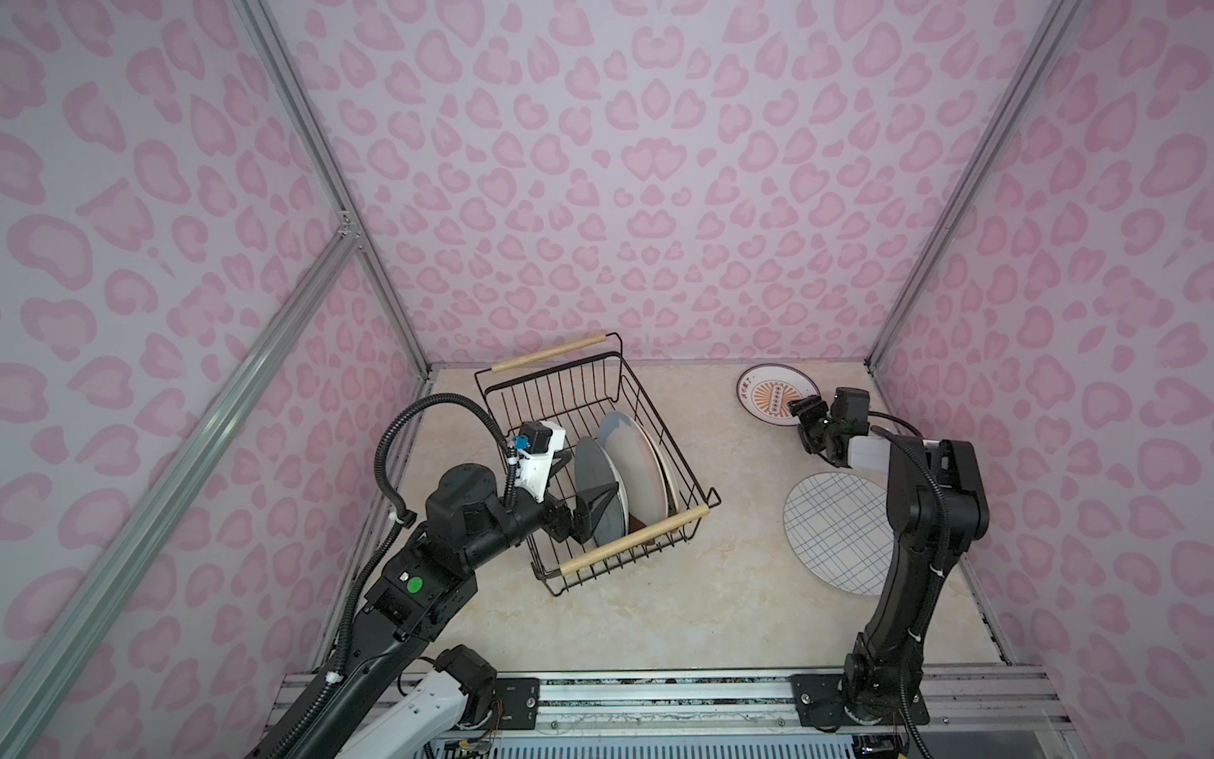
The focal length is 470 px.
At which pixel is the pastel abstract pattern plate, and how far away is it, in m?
(641, 456), 0.807 m
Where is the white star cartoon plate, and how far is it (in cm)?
(664, 470), 78.5 cm
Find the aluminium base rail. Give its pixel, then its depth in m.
(692, 703), 0.758 m
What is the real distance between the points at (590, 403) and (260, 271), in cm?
64.9
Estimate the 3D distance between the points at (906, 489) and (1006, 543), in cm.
47.0
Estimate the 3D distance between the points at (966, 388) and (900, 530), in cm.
54.6
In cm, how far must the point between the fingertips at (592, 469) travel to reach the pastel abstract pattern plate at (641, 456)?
17.0
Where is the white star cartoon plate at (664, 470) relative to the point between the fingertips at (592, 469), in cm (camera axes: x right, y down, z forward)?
11.0, 1.9, 13.2
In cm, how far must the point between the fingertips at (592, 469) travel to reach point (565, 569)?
16.3
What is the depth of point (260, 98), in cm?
73.9
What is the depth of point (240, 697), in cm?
68.3
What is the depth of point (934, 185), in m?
0.917
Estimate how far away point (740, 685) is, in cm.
77.4
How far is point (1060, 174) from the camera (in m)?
0.744
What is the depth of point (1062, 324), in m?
0.750
